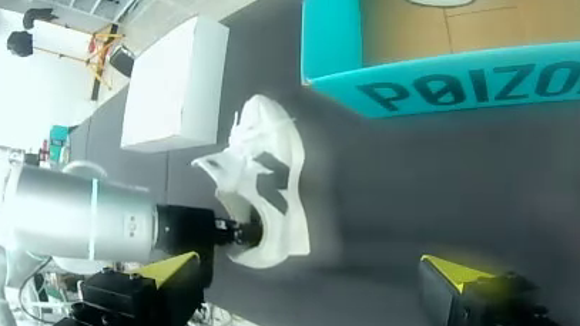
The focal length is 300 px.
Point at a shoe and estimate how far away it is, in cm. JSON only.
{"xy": [255, 172], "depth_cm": 44.2}
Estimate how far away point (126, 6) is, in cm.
362.0
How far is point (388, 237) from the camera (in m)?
0.399
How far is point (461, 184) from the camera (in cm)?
35.2
